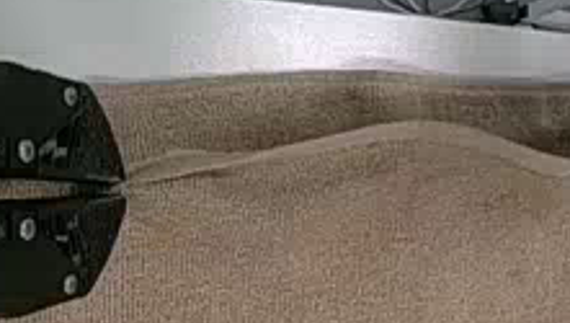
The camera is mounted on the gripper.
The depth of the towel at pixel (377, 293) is 25.8 cm.
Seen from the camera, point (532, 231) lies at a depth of 28.9 cm.
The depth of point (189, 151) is 23.6 cm.
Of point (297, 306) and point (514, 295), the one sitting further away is point (514, 295).
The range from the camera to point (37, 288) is 15.5 cm.
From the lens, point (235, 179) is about 24.0 cm away.
